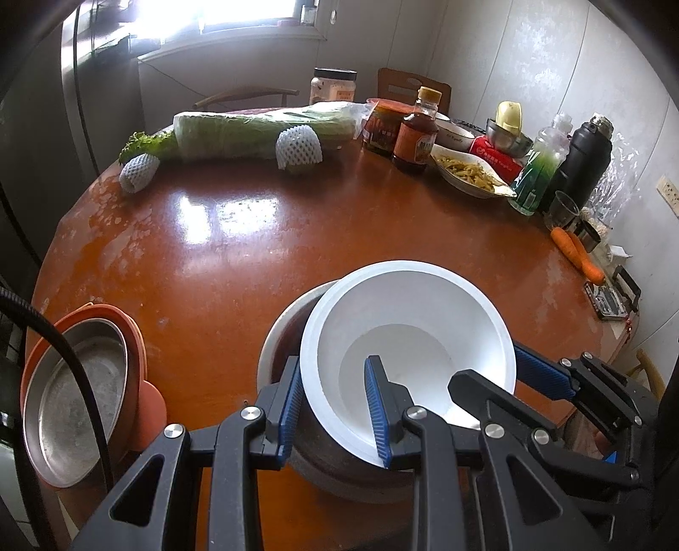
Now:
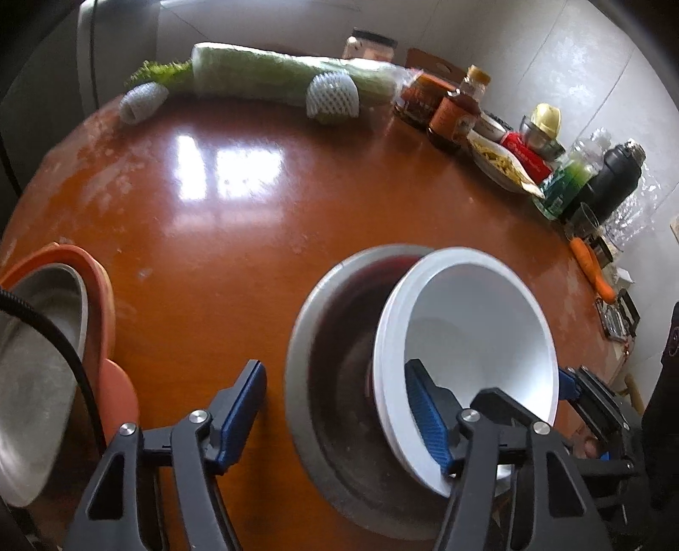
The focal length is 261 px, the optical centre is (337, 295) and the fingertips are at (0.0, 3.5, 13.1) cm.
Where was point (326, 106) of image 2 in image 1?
[292, 159]
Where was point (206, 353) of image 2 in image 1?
[213, 376]
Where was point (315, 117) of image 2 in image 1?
[285, 169]
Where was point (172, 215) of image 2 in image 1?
[179, 273]
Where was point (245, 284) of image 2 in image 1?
[237, 323]
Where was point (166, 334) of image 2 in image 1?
[184, 364]
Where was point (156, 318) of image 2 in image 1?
[175, 354]
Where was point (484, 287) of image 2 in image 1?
[424, 289]
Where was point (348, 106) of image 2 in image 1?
[311, 155]
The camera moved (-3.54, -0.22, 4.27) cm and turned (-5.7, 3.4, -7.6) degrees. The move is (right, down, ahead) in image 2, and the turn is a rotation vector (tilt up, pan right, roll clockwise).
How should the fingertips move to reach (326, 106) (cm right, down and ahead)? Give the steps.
In image 1: (292, 159)
Lens distortion: significant, but it mostly cancels in the depth
Corrected for the turn = (292, 159) rotated by (5.7, -3.4, 7.6) degrees = (294, 116)
Disparity in x = 294 − 326 = -32 px
Pixels from centre = 294 − 337 = -43 px
Depth = (focal length × move right − pixels from centre × move ahead) / disparity = (261 × (-3.54) − (-43) × 4.27) / (-32) = (-923.94 − (-183.61)) / (-32) = -740.33 / (-32) = 23.1 cm
Right of the camera ≈ -1.1 cm
Down from the camera ≈ -20.8 cm
Offset = (right, down, depth) − fingertips = (-1.1, -20.8, 23.1) − (0.0, 3.5, 13.1) = (-1.1, -24.3, 10.0) cm
Would closing now pinch that exact spot? no
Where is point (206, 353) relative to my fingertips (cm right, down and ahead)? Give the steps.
In image 1: (213, 376)
Lens distortion: too large to triangulate
Depth by eye ≈ 12.2 cm
Right of the camera ≈ -6.9 cm
Down from the camera ≈ 3.0 cm
Offset = (right, down, depth) − fingertips = (-6.9, 3.0, 12.2) − (0.0, 3.5, 13.1) = (-6.9, -0.5, -0.9) cm
Would closing now pinch that exact spot? no
